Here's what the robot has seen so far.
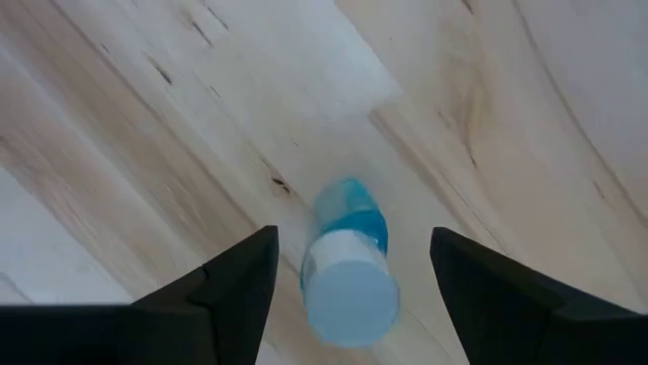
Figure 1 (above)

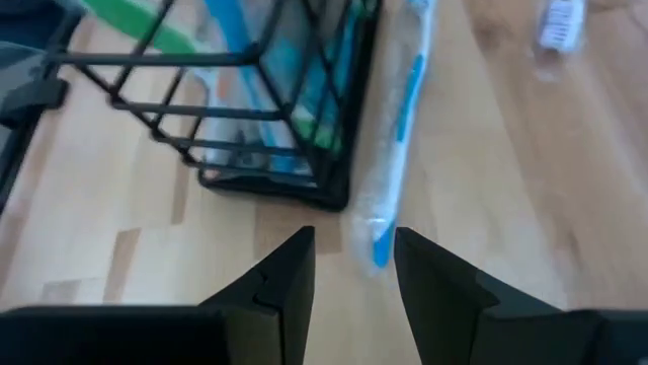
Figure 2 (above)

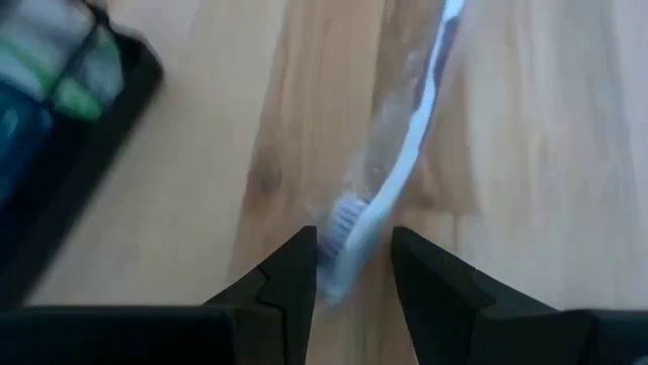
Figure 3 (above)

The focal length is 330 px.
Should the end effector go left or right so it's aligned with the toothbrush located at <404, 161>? right
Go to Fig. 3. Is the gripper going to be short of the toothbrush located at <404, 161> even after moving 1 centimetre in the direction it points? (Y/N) Y
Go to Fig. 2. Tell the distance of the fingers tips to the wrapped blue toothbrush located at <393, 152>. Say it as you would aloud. seven centimetres
